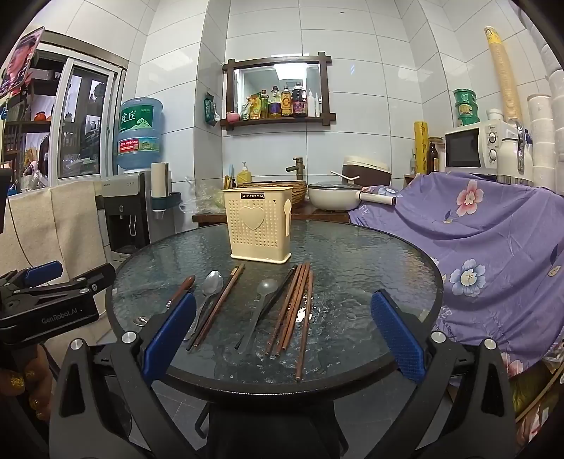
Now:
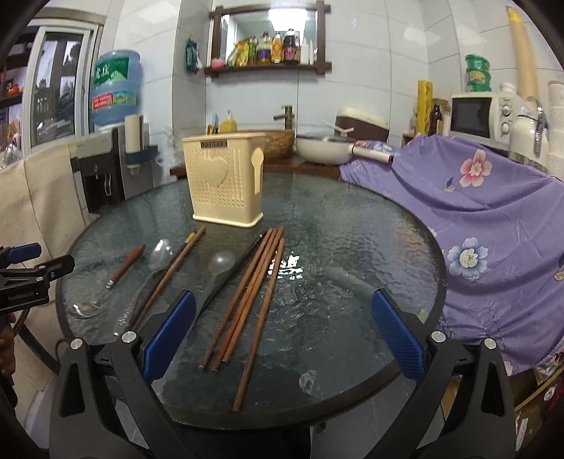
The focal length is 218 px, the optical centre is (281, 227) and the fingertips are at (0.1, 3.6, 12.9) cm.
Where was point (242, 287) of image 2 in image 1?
[286, 304]
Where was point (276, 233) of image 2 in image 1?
[305, 267]
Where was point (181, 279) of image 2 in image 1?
[232, 301]
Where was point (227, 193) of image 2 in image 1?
[263, 235]
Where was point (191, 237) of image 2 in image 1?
[235, 271]
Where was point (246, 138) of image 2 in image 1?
[280, 190]
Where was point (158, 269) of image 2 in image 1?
[213, 292]
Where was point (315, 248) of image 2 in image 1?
[337, 276]
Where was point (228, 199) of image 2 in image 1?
[264, 240]
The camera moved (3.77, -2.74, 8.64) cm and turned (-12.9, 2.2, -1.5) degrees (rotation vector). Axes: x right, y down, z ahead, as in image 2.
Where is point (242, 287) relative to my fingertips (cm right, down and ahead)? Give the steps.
Match in image 1: (286, 304)
Lens distortion: small
Without the rotation = (286, 304) rotated by (12.9, -2.2, 1.5) degrees = (276, 252)
Disparity in y = 252 - 287 = -35 px
Pixels from centre = 252 - 227 = 25 px
Depth = (focal length * move down - pixels from centre * move ahead) / disparity = (218 * (-2.74) - 25 * 8.64) / (-35) = (-597.32 - 216) / (-35) = -813.32 / (-35) = 23.2 cm
Right of the camera ≈ -4.4 cm
Down from the camera ≈ 6.6 cm
From the fingertips = (right, down, depth) - fingertips = (-4.4, 6.6, 23.2) - (0.1, 3.6, 12.9) = (-4.5, 3.0, 10.3) cm
Would closing now pinch that exact spot? no
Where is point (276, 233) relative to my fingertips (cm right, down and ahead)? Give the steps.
Match in image 1: (305, 267)
Lens distortion: small
Without the rotation = (305, 267) rotated by (12.9, -2.2, 1.5) degrees = (296, 218)
Disparity in x = 296 - 276 = 20 px
Pixels from centre = 296 - 281 = 15 px
Depth = (focal length * move right - pixels from centre * move ahead) / disparity = (218 * 3.77 - 15 * 8.64) / 20 = (821.86 - 129.6) / 20 = 692.26 / 20 = 34.6 cm
Right of the camera = (x - centre x) * depth / focal length = (276 - 281) * 34.6 / 218 = -0.8 cm
Down from the camera = (y - centre y) * depth / focal length = (233 - 227) * 34.6 / 218 = 1.0 cm
From the fingertips = (right, down, depth) - fingertips = (-0.8, 1.0, 34.6) - (0.1, 3.6, 12.9) = (-0.9, -2.6, 21.7) cm
Would closing now pinch that exact spot? no
